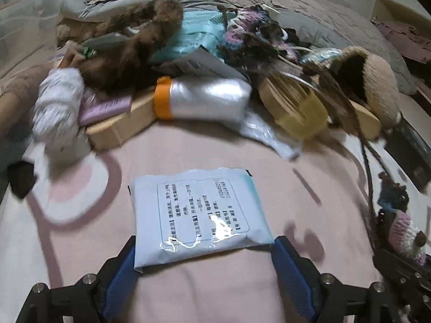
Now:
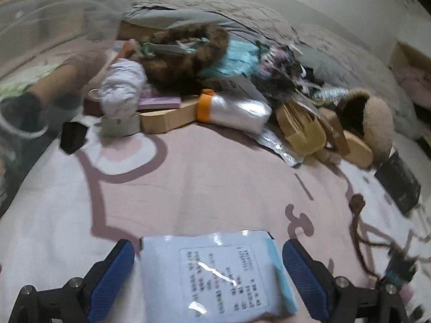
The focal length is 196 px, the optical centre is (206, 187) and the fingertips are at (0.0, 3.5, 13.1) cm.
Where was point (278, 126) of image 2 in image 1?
[263, 107]
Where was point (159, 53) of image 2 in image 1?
[99, 49]
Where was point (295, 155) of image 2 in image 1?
[291, 142]
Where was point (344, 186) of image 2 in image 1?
[355, 171]
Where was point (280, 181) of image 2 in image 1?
[274, 186]
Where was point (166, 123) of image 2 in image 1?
[117, 134]
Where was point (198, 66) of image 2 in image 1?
[145, 52]
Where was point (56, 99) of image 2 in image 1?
[4, 134]
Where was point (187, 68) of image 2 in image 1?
[129, 58]
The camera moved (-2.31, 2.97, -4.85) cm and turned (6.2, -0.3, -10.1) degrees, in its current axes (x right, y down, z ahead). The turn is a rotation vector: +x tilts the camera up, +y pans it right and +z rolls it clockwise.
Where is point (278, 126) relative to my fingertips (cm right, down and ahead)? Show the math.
In image 1: (263, 107)
Lens distortion: large, but it mostly cancels out here
Without the rotation = (263, 107) rotated by (-6.2, 0.3, 10.1) degrees = (273, 141)
Shift in y = 141 - 126 = 15 px
Pixels from centre = 141 - 187 = -46 px
Depth = (focal length * move down - pixels from centre * move ahead) / shift = (196 * 2.97 - (-46) * (-4.85)) / 15 = (582.12 - 223.1) / 15 = 359.02 / 15 = 23.9 cm
Right of the camera ≈ 9.5 cm
Down from the camera ≈ -8.1 cm
Offset = (right, down, depth) - fingertips = (9.5, -8.1, 23.9) - (0.0, 3.5, 13.1) = (9.5, -11.6, 10.8) cm
Between the fingers? no
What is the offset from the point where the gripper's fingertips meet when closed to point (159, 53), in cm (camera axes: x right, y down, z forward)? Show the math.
In image 1: (99, 49)
Lens distortion: too large to triangulate
Depth by eye ≈ 18.7 cm
Right of the camera ≈ -5.5 cm
Down from the camera ≈ -15.7 cm
Offset = (right, down, depth) - fingertips = (-5.5, -15.7, 18.7) - (0.0, 3.5, 13.1) = (-5.5, -19.2, 5.6) cm
Between the fingers? no
